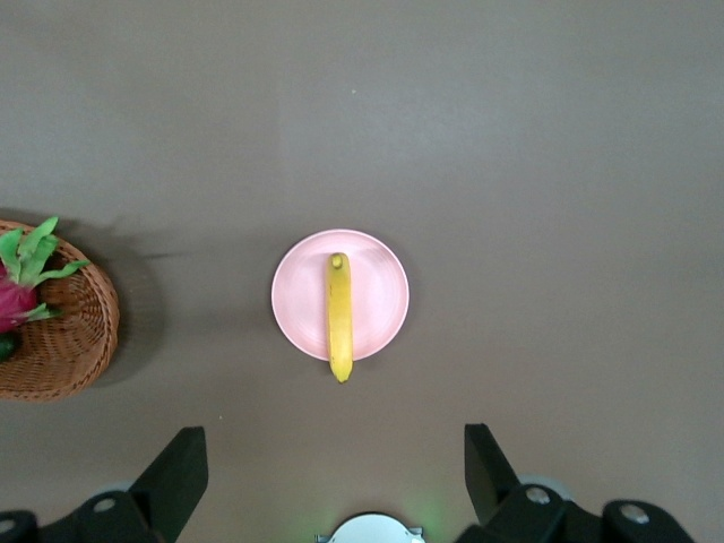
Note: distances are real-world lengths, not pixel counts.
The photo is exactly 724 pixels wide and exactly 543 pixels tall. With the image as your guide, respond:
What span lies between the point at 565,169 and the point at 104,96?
0.647 m

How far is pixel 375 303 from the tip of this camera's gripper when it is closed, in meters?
0.494

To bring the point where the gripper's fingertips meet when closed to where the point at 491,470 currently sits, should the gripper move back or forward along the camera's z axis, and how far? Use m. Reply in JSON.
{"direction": "back", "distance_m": 0.047}

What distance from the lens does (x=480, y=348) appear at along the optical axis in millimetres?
689

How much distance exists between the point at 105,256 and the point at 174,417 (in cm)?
27.0

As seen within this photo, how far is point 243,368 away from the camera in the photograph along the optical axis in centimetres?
67.5

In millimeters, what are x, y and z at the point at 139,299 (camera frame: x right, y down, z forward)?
(-331, 38, 641)

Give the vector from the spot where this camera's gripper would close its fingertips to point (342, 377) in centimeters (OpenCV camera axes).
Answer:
(-2.2, 9.1, 47.1)

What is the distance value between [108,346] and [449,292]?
485 mm

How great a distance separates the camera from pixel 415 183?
2.059 feet

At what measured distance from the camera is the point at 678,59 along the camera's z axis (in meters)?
0.609

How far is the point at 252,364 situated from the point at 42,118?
0.445 m

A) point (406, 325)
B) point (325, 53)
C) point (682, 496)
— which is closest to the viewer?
point (325, 53)

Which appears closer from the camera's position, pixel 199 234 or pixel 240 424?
pixel 199 234

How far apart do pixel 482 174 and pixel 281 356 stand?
40.5cm

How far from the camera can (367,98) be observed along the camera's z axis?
59.9cm

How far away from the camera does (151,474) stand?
0.383ft

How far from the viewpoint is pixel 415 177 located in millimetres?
626

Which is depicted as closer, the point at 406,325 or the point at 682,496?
the point at 406,325

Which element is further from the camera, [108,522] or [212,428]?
[212,428]

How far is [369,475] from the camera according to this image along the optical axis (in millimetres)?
727

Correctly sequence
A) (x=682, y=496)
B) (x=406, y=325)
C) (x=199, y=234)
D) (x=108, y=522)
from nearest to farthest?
(x=108, y=522), (x=199, y=234), (x=406, y=325), (x=682, y=496)

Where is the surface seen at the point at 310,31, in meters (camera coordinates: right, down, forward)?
(-0.072, -0.321, 0.576)

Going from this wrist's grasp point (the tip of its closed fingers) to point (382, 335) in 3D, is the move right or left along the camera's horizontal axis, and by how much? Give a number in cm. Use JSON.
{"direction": "right", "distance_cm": 3.8}

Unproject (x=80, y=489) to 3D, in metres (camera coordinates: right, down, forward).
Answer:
(-0.460, 0.351, 0.703)

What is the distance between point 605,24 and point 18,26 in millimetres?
774

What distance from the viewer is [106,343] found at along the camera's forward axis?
0.580 metres
